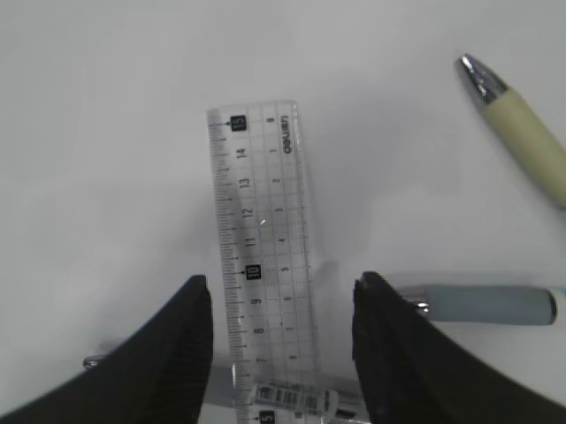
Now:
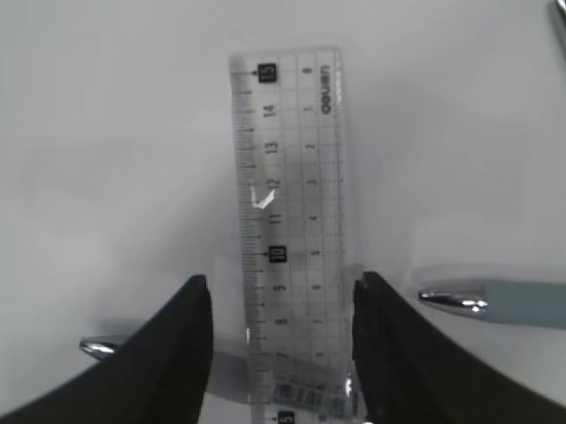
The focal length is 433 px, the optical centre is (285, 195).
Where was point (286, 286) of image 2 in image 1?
[262, 299]
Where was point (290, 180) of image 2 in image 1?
[261, 209]
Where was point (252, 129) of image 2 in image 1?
[228, 168]
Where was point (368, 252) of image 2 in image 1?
[329, 267]
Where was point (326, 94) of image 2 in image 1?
[287, 138]
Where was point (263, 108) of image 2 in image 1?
[237, 151]
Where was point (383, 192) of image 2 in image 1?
[338, 215]
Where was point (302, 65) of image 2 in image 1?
[266, 116]
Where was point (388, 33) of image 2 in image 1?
[333, 88]
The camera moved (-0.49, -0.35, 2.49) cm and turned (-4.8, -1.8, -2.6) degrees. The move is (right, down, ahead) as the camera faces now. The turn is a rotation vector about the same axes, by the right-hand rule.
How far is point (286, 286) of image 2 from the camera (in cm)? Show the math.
Same point in image 1: (262, 299)
Lens distortion: small
With the camera's turn undone = (262, 299) rotated by (4.8, 1.8, 2.6) degrees = (272, 260)
Parallax in y = 260 - 286 = -26 px
Pixels from centre = 260 - 195 = 65 px
Depth = (focal length · move down - pixels from centre · move ahead) / parallax = (433 · (-0.35) - 65 · 2.49) / (-26) = (-151.55 - 161.85) / (-26) = -313.4 / (-26) = 12.1 cm
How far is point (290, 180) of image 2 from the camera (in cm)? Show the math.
Same point in image 1: (261, 209)
Lens distortion: small
With the camera's turn undone = (261, 209) rotated by (4.8, 1.8, 2.6) degrees = (275, 172)
Parallax in x = 275 - 290 = -15 px
Pixels from centre = 275 - 285 = -10 px
Depth = (focal length · move right - pixels from centre · move ahead) / parallax = (433 · (-0.49) - (-10) · 2.49) / (-15) = (-212.17 - (-24.9)) / (-15) = -187.27 / (-15) = 12.5 cm
